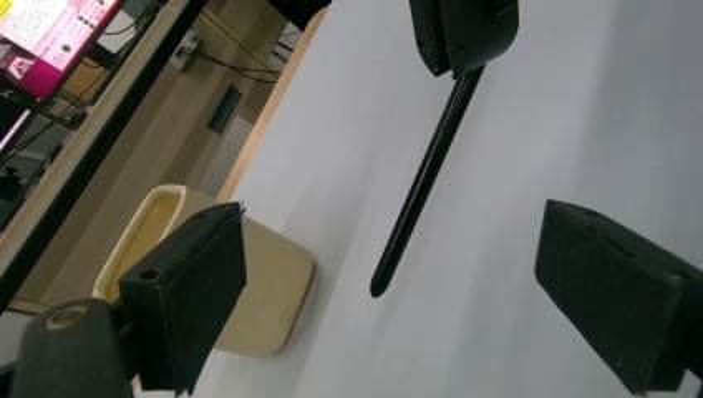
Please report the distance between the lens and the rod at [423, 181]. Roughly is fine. 134 mm.
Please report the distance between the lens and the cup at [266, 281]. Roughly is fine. 229 mm.
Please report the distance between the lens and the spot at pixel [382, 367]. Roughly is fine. 194 mm.
